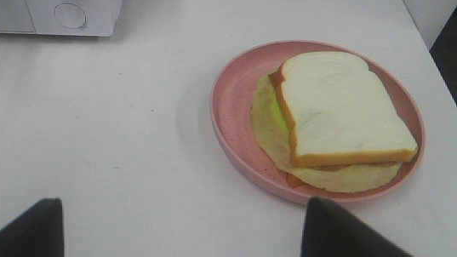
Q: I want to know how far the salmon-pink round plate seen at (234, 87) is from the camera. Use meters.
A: ~0.47 m
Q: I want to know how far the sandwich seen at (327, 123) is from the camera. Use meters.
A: ~0.39 m
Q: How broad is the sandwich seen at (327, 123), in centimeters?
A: ~13 cm
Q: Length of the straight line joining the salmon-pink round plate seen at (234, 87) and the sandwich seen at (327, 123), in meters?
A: ~0.12 m
